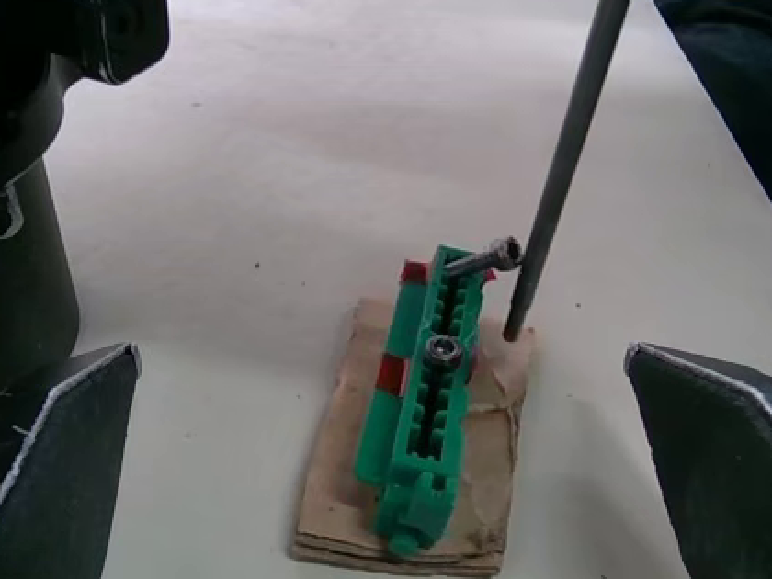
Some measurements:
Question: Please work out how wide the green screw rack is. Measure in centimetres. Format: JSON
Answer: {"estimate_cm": 1.3}

